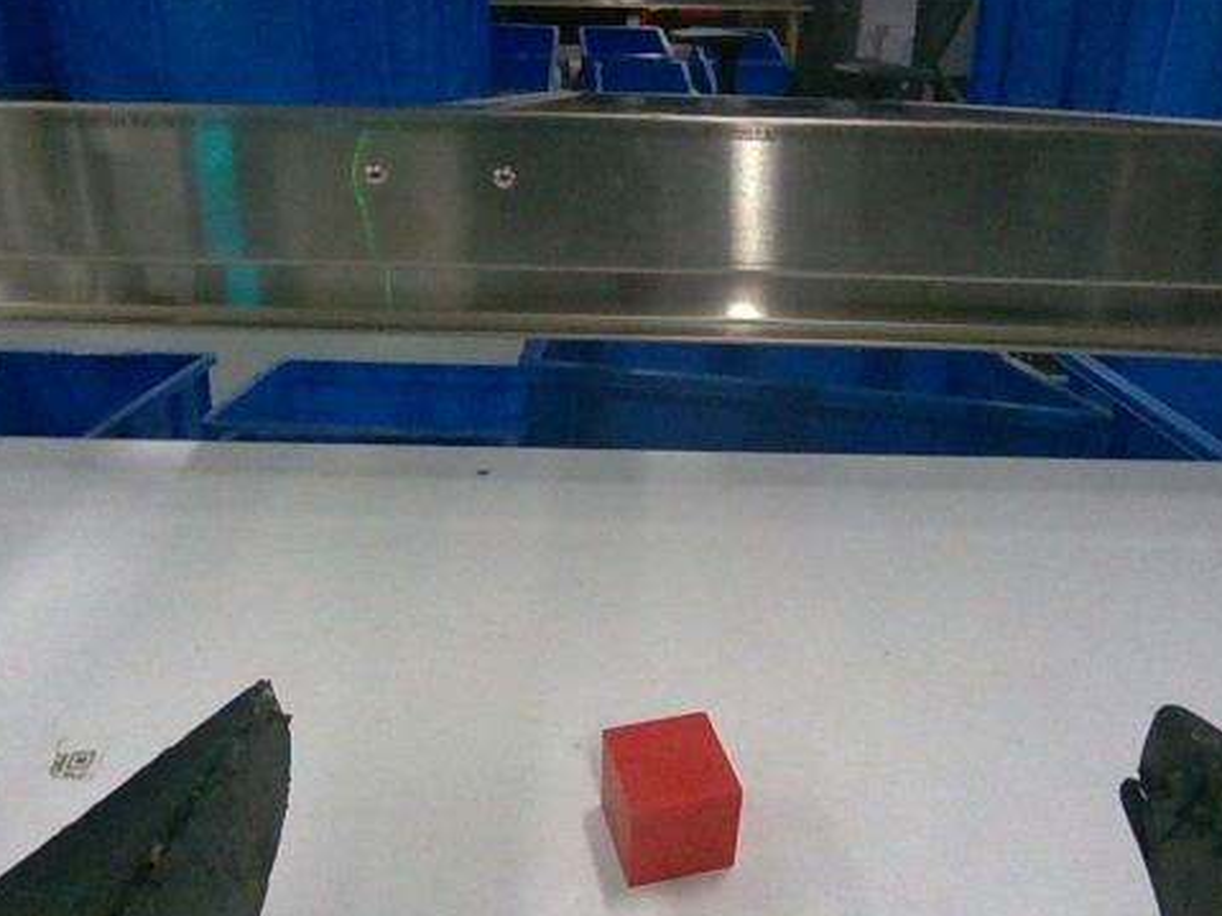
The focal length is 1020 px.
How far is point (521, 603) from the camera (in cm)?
43.4
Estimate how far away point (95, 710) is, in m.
0.37
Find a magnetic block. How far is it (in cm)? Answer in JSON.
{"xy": [674, 799], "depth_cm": 30.0}
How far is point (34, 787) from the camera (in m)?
0.34
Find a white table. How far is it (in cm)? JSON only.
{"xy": [1008, 603], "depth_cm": 44.5}
